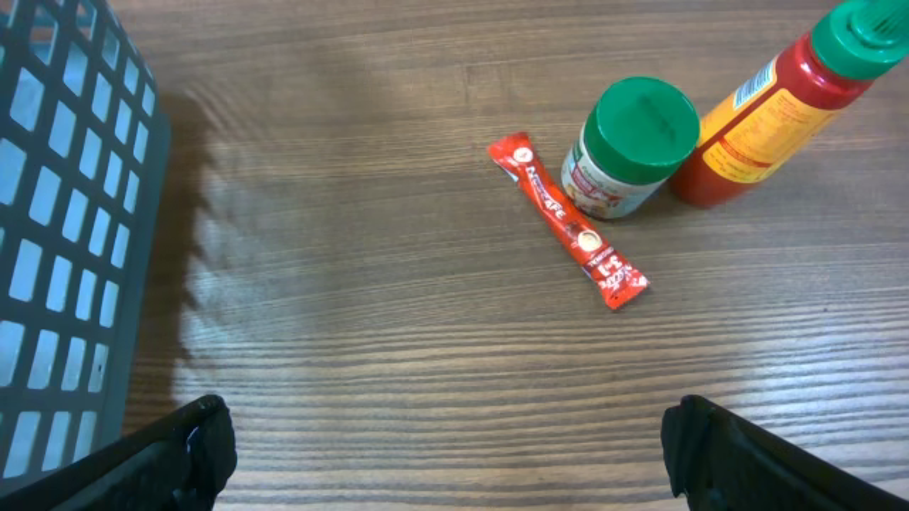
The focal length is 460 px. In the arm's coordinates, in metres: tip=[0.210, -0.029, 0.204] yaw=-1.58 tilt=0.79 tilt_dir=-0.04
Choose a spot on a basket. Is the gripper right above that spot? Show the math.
Basket: at (83, 119)
Spot straight below the gripper: (442, 417)
Gap right in the image ≈ -0.194 m
Gap up in the image ≈ 0.145 m
Image right, in the arm's axes = (cos(yaw), sin(yaw)) = (cos(-1.58), sin(-1.58)) = (-0.009, -1.000)
Image up, in the arm's axes = (-sin(yaw), cos(yaw)) = (1.000, -0.009)
Move = gap right × image right + gap up × image up = -0.194 × (-0.009, -1.000) + 0.145 × (1.000, -0.009) = (0.147, 0.193) m
Target = tip + move = (0.210, -0.029) + (0.147, 0.193) = (0.357, 0.164) m
Length of the move = √(0.147² + 0.193²) = 0.243 m
Lined up (within 0.02 m)? 0.243 ≥ 0.02, so no
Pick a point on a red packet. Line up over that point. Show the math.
Red packet: at (619, 281)
Spot straight below the gripper: (442, 417)
Gap right in the image ≈ 0.123 m
Gap up in the image ≈ 0.092 m
Image right, in the arm's axes = (cos(yaw), sin(yaw)) = (cos(-1.58), sin(-1.58)) = (-0.009, -1.000)
Image up, in the arm's axes = (-sin(yaw), cos(yaw)) = (1.000, -0.009)
Move = gap right × image right + gap up × image up = 0.123 × (-0.009, -1.000) + 0.092 × (1.000, -0.009) = (0.091, -0.124) m
Target = tip + move = (0.210, -0.029) + (0.091, -0.124) = (0.301, -0.153) m
Length of the move = √(0.091² + (-0.124)²) = 0.154 m
Already lined up (within 0.02 m)? 0.154 ≥ 0.02, so no
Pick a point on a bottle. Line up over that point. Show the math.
Bottle: at (761, 125)
Spot straight below the gripper: (442, 417)
Gap right in the image ≈ 0.190 m
Gap up in the image ≈ 0.170 m
Image right, in the arm's axes = (cos(yaw), sin(yaw)) = (cos(-1.58), sin(-1.58)) = (-0.009, -1.000)
Image up, in the arm's axes = (-sin(yaw), cos(yaw)) = (1.000, -0.009)
Move = gap right × image right + gap up × image up = 0.190 × (-0.009, -1.000) + 0.170 × (1.000, -0.009) = (0.168, -0.192) m
Target = tip + move = (0.210, -0.029) + (0.168, -0.192) = (0.378, -0.221) m
Length of the move = √(0.168² + (-0.192)²) = 0.255 m
Already lined up (within 0.02 m)? 0.255 ≥ 0.02, so no
